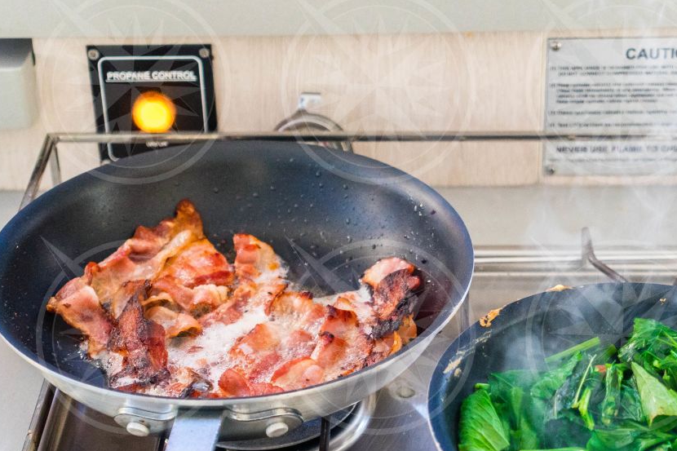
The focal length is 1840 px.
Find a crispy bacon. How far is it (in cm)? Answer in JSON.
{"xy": [227, 314], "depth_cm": 110.0}
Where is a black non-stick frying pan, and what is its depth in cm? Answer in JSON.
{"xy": [229, 199], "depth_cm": 117.3}
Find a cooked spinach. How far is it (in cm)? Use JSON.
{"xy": [647, 440], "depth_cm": 96.7}
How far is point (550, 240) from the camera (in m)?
1.21
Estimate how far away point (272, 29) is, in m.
1.18
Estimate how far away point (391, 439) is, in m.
1.06
